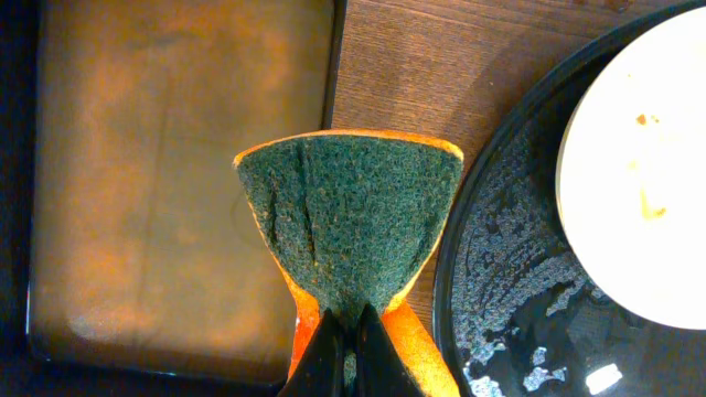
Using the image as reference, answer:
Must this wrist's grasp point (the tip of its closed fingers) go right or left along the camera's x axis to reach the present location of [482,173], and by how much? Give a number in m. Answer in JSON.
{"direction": "right", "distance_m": 0.080}

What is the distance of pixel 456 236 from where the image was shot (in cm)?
22.7

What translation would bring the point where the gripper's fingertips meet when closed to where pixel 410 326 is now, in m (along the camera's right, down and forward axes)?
(0.016, 0.001, 0.001)

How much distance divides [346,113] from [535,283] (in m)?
0.16

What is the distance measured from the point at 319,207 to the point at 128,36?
0.20 meters

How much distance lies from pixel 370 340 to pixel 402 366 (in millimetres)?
11

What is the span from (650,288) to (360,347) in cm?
24.0

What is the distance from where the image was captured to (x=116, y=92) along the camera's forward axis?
8.49 inches

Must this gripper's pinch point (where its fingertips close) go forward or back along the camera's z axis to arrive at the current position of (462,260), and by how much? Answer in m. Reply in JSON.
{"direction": "forward", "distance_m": 0.135}

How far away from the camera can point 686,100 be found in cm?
21.7

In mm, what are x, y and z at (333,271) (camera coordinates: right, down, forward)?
(-5, 18, 88)

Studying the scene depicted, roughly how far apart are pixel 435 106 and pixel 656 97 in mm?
134

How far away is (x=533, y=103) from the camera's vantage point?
215 mm

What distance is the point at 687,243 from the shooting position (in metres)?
0.23

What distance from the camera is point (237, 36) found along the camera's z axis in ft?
0.70

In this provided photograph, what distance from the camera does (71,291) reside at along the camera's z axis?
0.23m

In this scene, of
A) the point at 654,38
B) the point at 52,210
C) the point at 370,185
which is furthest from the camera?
the point at 52,210

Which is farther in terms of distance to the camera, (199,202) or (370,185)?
(199,202)

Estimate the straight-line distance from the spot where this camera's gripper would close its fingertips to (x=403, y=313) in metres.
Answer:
0.01

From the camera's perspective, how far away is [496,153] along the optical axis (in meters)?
0.22

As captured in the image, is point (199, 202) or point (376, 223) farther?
point (199, 202)

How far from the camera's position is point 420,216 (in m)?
0.09

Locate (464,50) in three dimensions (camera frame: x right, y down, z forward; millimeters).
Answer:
(68, -92, 220)

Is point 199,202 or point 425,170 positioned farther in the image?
point 199,202

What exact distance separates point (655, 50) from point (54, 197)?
370mm

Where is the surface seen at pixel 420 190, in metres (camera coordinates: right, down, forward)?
(0.017, -0.002, 0.092)

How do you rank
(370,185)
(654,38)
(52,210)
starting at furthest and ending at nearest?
(52,210)
(654,38)
(370,185)
